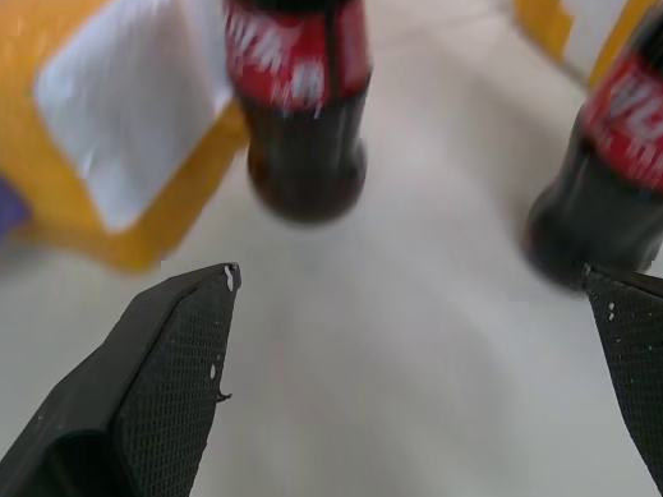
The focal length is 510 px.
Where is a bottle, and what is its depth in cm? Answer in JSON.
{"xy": [298, 60], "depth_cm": 16.8}
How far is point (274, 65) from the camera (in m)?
0.17
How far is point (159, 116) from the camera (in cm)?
20.6
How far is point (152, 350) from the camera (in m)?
0.07
